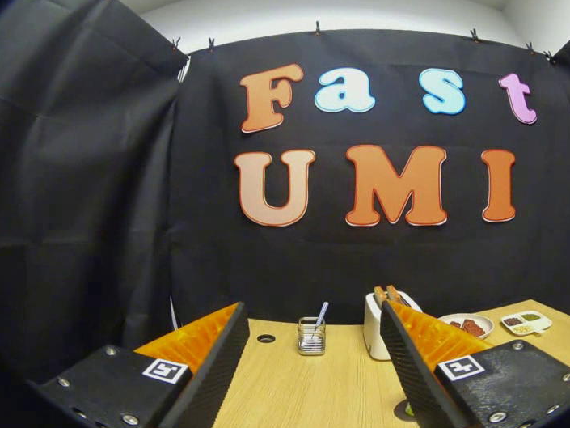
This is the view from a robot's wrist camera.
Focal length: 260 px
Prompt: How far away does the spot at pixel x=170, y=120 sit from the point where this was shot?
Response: I'd estimate 39.3 inches.

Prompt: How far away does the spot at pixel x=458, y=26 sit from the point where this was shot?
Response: I'd estimate 33.6 inches.

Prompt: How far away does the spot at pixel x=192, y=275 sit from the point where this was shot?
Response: I'd estimate 37.1 inches.

